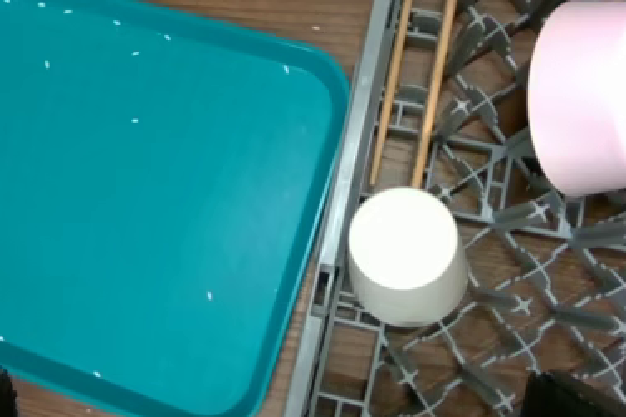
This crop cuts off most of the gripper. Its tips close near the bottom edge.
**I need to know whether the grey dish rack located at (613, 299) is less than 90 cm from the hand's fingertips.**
Yes

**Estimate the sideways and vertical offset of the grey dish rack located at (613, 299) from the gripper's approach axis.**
22.9 cm right, 14.0 cm down

